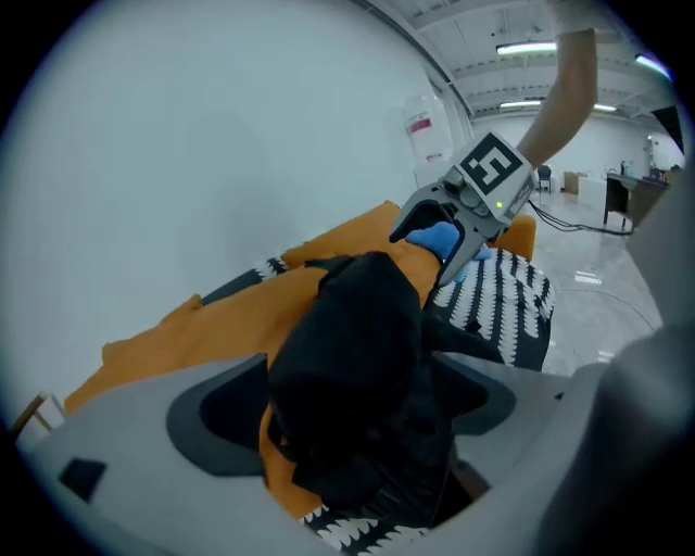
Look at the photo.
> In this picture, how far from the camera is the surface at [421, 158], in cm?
The camera is 88.6 cm from the surface at [421, 158].
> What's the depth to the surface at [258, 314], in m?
That's 0.206 m.
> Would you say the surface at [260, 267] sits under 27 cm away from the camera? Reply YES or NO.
NO
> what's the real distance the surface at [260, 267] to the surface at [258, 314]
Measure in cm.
Best guess: 26.0 cm.
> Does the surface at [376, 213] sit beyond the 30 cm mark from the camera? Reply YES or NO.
YES
